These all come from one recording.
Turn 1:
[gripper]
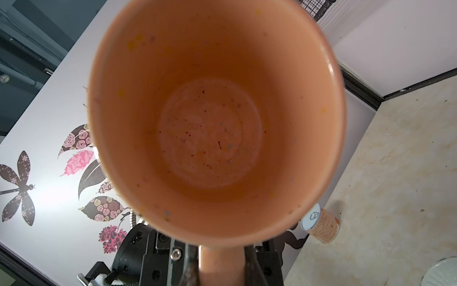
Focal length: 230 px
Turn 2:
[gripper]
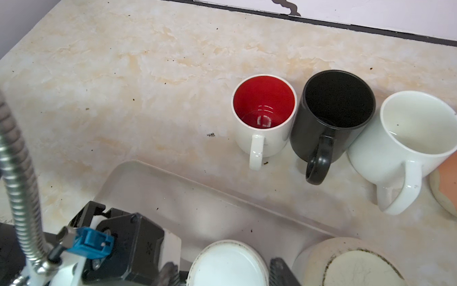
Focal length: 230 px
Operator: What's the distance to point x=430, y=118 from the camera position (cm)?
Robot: About 28.2 cm
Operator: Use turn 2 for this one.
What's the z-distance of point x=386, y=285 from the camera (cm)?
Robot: About 18.4 cm
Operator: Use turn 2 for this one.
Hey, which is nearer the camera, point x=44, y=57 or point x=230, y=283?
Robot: Point x=230, y=283
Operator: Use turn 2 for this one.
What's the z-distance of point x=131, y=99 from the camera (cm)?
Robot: About 41.8 cm
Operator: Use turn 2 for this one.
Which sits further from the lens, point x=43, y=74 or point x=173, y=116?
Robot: Point x=43, y=74
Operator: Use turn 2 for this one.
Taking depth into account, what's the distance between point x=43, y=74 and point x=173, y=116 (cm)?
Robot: About 31.7 cm
